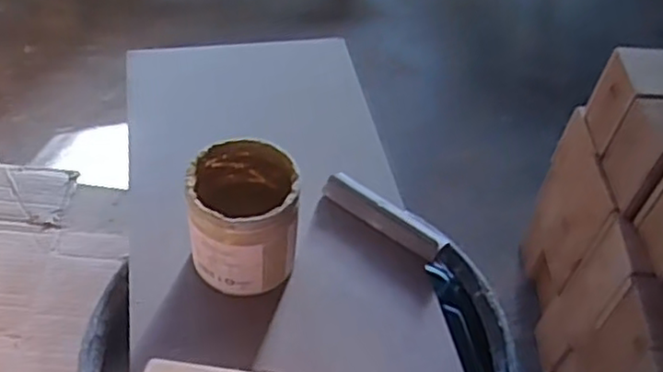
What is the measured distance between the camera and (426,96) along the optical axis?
131.8 cm

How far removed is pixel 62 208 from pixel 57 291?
0.433ft

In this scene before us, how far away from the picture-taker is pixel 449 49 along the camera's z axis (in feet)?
4.504

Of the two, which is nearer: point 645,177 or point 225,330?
point 225,330

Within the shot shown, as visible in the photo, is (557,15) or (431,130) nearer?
(431,130)

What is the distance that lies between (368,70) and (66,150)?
593 mm

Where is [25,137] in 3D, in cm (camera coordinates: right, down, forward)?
(-52.6, -8.3, 116.9)

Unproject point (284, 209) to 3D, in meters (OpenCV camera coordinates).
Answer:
(-0.032, 0.016, 0.473)

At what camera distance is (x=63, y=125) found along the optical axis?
1.200 metres

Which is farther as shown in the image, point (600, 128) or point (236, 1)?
point (236, 1)

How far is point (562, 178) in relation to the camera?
877 mm

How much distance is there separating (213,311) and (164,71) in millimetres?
271

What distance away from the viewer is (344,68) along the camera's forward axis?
70.0cm

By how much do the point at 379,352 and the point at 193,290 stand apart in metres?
0.149

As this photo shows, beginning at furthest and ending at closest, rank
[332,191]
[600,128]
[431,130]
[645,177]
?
[431,130]
[600,128]
[645,177]
[332,191]

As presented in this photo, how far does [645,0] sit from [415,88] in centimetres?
57.9

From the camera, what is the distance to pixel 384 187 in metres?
0.603

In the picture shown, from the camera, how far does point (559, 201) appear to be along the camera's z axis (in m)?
0.879

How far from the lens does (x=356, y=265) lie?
0.554 m

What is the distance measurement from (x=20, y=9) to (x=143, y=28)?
9.55 inches

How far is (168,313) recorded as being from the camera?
510 millimetres

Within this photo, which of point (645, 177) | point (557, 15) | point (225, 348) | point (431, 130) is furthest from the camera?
point (557, 15)

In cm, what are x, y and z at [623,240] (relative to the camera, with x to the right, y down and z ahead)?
(30.9, 5.8, 72.1)
